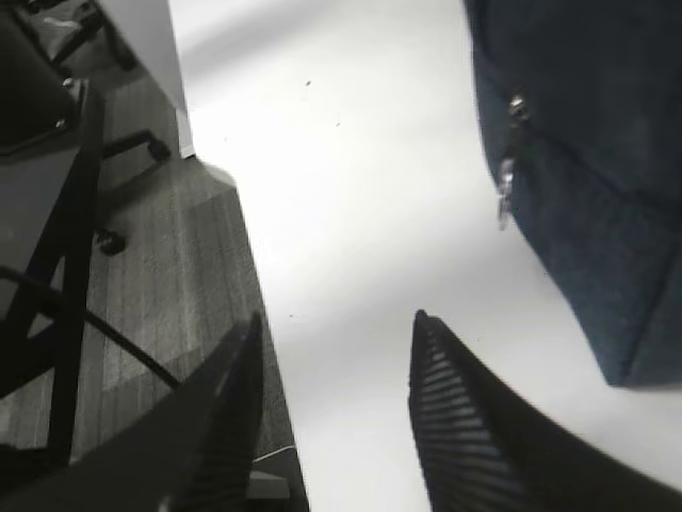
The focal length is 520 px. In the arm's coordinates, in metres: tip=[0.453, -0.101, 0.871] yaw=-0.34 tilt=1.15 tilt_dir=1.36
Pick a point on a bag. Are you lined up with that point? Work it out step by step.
Bag: at (544, 111)
Where the gripper would land if it went straight down: (409, 472)
Gap right in the picture ≈ 0.063 m
Gap up in the picture ≈ 0.067 m
Picture right, in the arm's axes = (cos(yaw), sin(yaw)) = (cos(-0.34), sin(-0.34)) = (0.943, -0.333)
Picture up, in the arm's axes = (-sin(yaw), cos(yaw)) = (0.333, 0.943)
Move = gap right × picture right + gap up × picture up = 0.063 × (0.943, -0.333) + 0.067 × (0.333, 0.943) = (0.082, 0.042) m
Goal = tip + move = (0.453, -0.101) + (0.082, 0.042) = (0.535, -0.059) m
Length of the move = √(0.082² + 0.042²) = 0.092 m
Lined up (within 0.02 m)? 0.092 ≥ 0.02, so no
